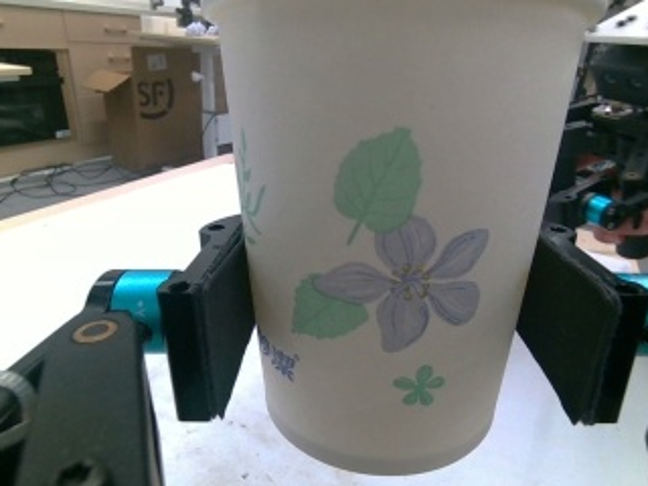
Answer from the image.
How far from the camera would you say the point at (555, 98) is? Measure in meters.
It's 0.065 meters away.
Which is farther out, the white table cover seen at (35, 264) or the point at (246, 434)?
The white table cover seen at (35, 264) sits farther back.
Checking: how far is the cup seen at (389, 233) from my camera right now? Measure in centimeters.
The camera is 6.7 centimeters from the cup seen at (389, 233).
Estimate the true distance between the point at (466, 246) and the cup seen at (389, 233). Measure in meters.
Just about 0.013 meters.
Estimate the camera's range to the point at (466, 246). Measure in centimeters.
It's about 6.8 centimeters away.
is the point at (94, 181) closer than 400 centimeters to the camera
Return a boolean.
true
